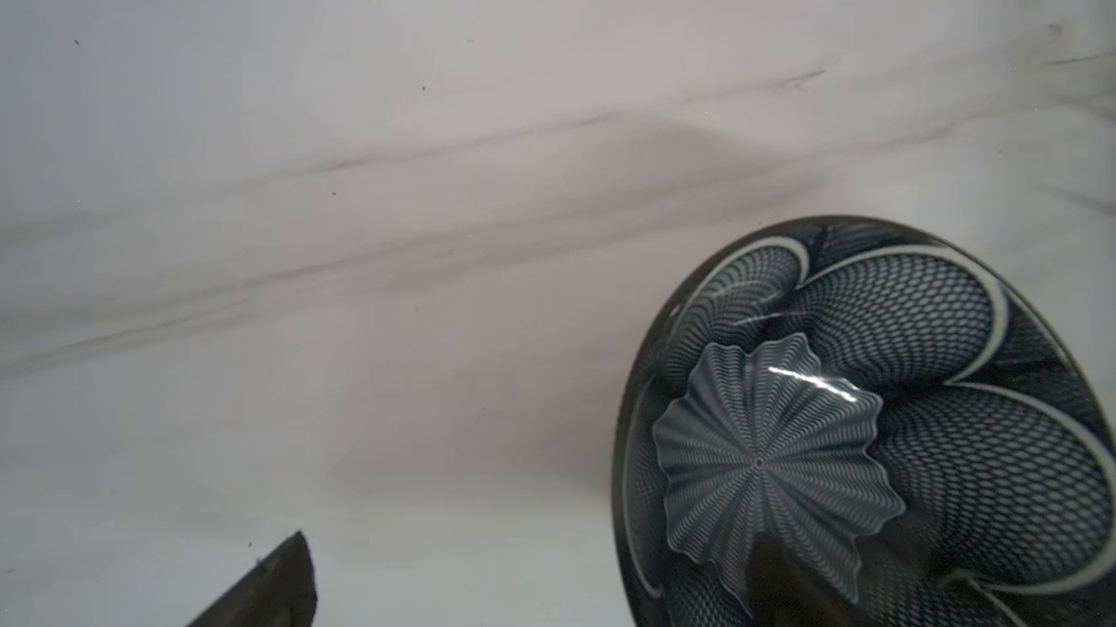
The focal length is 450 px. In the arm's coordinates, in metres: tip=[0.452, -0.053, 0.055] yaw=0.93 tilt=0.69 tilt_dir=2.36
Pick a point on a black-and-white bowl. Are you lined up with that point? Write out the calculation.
Black-and-white bowl: pixel (866, 461)
Going straight down, the gripper lands at: (518, 519)
Error right in the picture ≈ 0.099 m
Error up in the picture ≈ 0.016 m
Picture right, in the arm's axes = (cos(yaw), sin(yaw)) = (cos(0.93), sin(0.93)) = (0.598, 0.802)
Picture up, in the arm's axes = (-sin(yaw), cos(yaw)) = (-0.802, 0.598)
Move = error right · picture right + error up · picture up = 0.099 · (0.598, 0.802) + 0.016 · (-0.802, 0.598) = (0.046, 0.089) m
Goal = tip + move = (0.452, -0.053) + (0.046, 0.089) = (0.498, 0.036) m
Length of the move = √(0.046² + 0.089²) = 0.100 m
Lined up (within 0.02 m)? 0.100 ≥ 0.02, so no
